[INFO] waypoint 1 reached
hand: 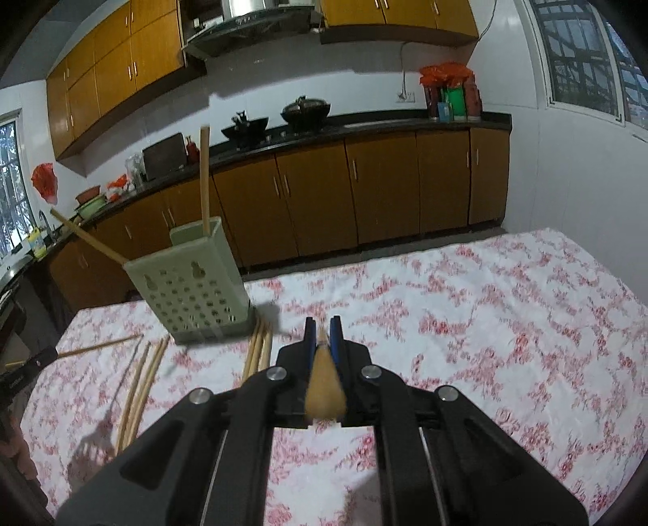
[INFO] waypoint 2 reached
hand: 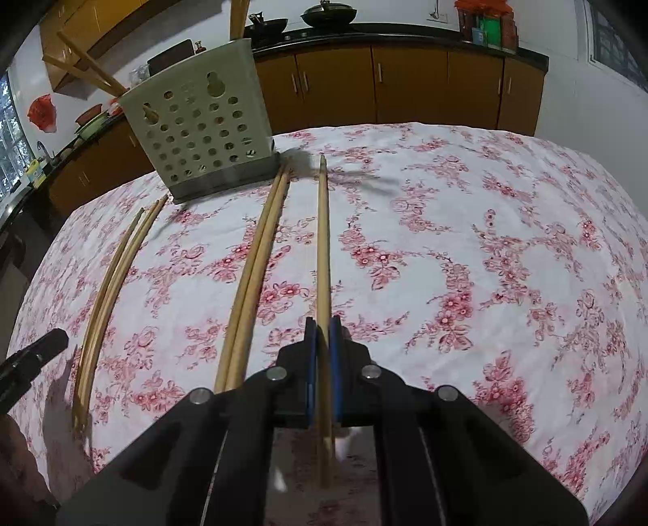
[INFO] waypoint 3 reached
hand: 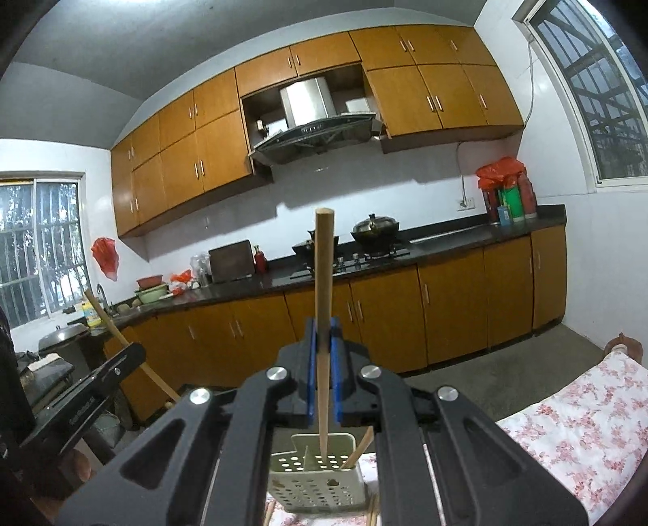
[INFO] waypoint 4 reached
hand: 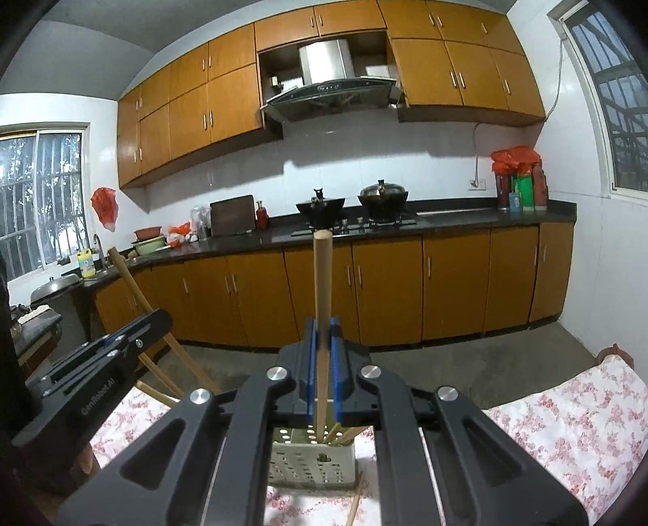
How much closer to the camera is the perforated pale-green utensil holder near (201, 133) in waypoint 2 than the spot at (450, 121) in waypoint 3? 1.094 metres.
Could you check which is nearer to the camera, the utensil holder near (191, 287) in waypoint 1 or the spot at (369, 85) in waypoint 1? The utensil holder near (191, 287) in waypoint 1.
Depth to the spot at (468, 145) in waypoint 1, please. 1.226 metres.
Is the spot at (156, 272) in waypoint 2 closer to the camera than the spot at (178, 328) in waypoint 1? Yes.
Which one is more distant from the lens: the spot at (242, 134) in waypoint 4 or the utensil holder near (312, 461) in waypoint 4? The spot at (242, 134) in waypoint 4.
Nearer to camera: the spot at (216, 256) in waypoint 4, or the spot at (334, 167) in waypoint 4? The spot at (216, 256) in waypoint 4.
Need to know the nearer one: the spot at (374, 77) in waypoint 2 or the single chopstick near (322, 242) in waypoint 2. The single chopstick near (322, 242) in waypoint 2.
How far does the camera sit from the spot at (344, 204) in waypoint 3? 1.848 metres.
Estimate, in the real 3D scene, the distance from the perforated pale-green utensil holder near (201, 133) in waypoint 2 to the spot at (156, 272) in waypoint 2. 0.134 metres.
